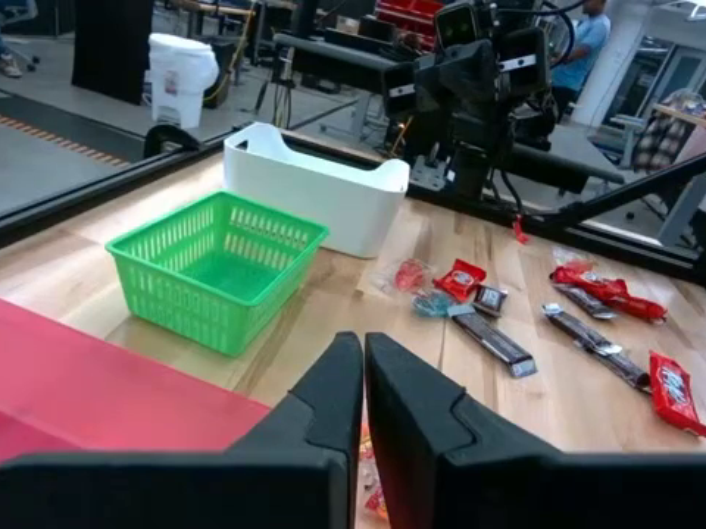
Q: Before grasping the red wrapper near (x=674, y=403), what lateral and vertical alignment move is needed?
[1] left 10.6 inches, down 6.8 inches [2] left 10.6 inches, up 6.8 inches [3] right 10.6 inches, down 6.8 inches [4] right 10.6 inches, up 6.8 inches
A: [3] right 10.6 inches, down 6.8 inches
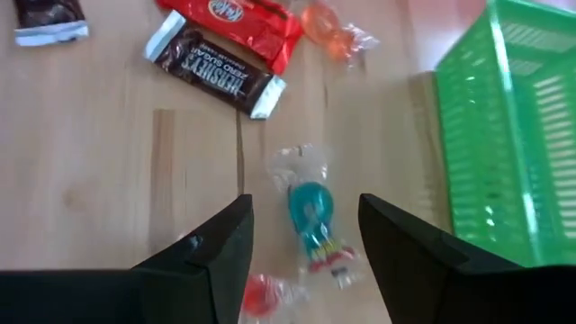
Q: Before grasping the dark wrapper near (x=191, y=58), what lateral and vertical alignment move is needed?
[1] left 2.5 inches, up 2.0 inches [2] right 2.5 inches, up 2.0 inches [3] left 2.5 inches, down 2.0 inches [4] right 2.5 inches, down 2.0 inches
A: [1] left 2.5 inches, up 2.0 inches
